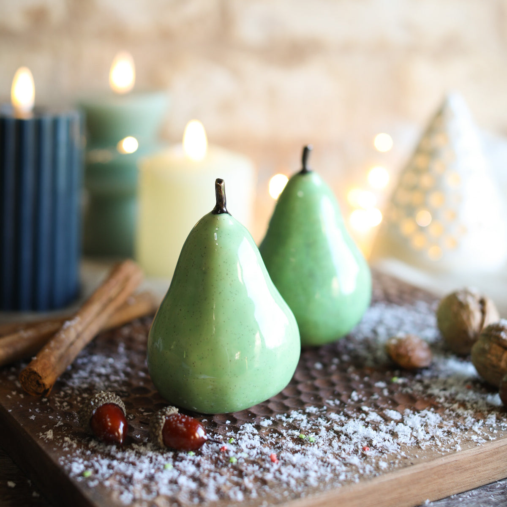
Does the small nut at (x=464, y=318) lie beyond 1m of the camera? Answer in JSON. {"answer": false}
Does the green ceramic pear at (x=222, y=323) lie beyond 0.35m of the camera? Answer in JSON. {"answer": true}
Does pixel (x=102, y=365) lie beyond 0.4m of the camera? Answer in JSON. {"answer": true}
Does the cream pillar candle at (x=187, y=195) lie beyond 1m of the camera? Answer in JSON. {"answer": false}
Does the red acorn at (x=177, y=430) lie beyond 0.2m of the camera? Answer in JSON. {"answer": true}
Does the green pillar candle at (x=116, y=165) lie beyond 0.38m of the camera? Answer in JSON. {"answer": true}
